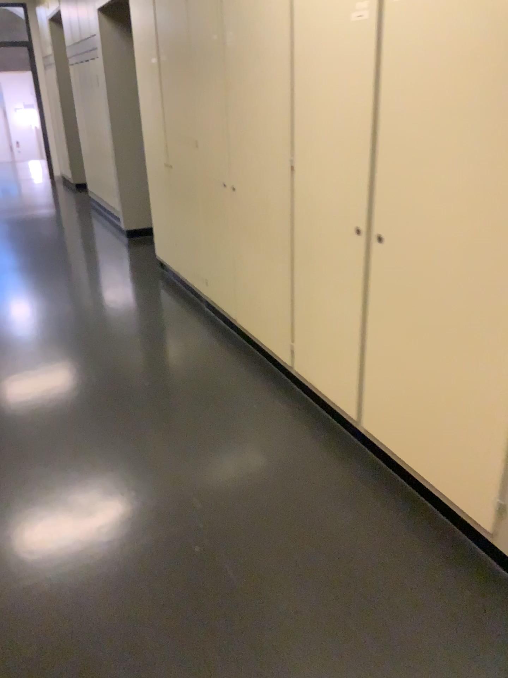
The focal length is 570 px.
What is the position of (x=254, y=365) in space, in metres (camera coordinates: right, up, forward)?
(0.01, -0.19, 3.22)

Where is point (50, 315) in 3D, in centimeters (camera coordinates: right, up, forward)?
(-143, 12, 399)

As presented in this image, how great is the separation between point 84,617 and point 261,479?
838 mm

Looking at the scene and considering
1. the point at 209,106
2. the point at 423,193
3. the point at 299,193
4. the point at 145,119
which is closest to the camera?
the point at 423,193

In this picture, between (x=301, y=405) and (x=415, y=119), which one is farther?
(x=301, y=405)

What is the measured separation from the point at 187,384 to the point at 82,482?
0.88 metres

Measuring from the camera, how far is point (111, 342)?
140 inches

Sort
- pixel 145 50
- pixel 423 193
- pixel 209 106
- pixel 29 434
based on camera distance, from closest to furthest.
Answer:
1. pixel 423 193
2. pixel 29 434
3. pixel 209 106
4. pixel 145 50

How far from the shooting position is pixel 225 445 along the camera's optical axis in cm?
252

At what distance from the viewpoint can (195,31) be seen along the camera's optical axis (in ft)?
10.5

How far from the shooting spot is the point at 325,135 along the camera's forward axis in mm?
2189

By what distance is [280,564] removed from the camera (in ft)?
6.15

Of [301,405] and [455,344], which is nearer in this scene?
[455,344]

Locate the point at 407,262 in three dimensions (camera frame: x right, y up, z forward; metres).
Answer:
(0.52, 0.23, 1.89)

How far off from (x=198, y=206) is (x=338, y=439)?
6.28ft

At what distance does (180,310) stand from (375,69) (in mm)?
2473

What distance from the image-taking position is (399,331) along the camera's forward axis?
200 cm

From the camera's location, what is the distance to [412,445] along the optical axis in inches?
81.3

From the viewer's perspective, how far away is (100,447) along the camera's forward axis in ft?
8.29

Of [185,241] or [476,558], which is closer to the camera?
[476,558]

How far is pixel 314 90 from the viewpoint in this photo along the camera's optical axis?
219cm

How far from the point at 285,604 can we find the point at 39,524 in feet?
3.16

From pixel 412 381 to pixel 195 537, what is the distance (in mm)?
941
